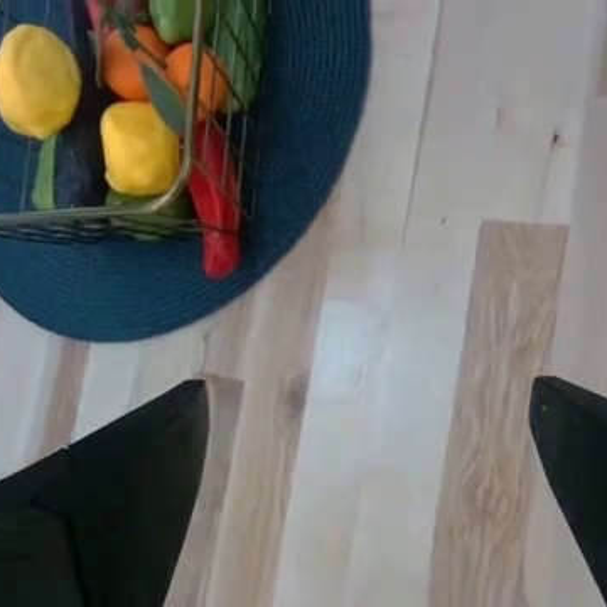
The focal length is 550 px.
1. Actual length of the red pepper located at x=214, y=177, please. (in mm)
I'd guess 93 millimetres.
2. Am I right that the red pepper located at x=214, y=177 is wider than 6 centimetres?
No.
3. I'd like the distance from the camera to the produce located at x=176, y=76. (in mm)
Depth: 313 millimetres.
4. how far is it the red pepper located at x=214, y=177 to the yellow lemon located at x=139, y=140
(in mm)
Approximately 48 millimetres.
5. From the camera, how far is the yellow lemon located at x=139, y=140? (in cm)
The depth is 32.0 centimetres.
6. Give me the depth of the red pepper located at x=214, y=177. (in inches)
Its depth is about 13.0 inches.
